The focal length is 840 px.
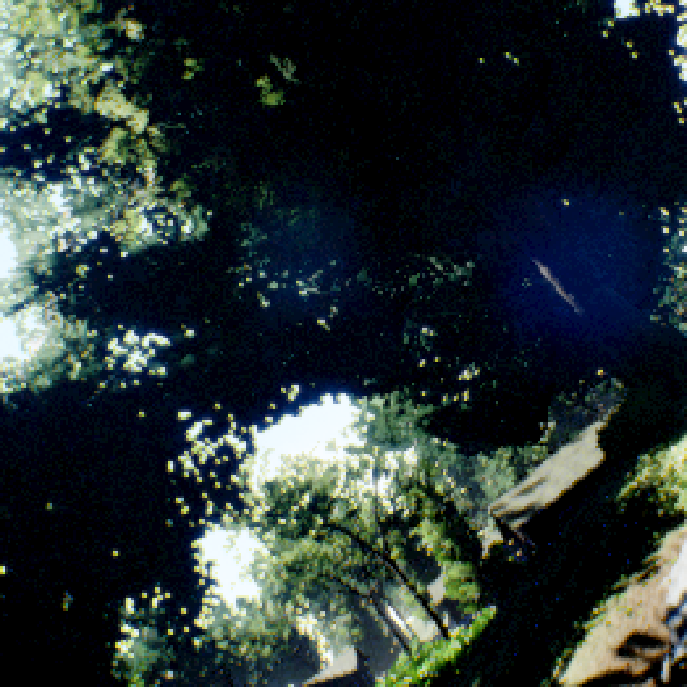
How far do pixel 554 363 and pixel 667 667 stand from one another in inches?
1211

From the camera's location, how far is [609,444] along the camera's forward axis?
23371 mm

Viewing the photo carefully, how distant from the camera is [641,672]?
39.6 feet

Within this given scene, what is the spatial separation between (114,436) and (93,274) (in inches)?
283

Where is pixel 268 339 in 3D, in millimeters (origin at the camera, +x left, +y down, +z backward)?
(2452, -268, -29259)

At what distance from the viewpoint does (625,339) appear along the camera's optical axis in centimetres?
2479

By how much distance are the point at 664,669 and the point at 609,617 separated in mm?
2299

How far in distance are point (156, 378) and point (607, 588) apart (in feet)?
76.3

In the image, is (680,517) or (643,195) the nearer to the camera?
(680,517)

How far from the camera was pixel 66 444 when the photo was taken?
35326 mm

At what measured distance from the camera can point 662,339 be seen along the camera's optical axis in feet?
94.5

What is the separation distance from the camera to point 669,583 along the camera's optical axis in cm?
1306

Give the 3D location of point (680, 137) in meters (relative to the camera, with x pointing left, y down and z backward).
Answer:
(-17.32, -10.61, -40.77)

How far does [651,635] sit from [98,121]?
25.7 m

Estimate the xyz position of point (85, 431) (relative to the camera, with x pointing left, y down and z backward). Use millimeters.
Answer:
(10332, 3363, -35794)

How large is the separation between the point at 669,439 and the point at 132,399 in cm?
2221

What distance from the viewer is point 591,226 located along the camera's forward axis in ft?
127

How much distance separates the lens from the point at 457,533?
2966 inches

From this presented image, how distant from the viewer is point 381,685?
73.0 meters
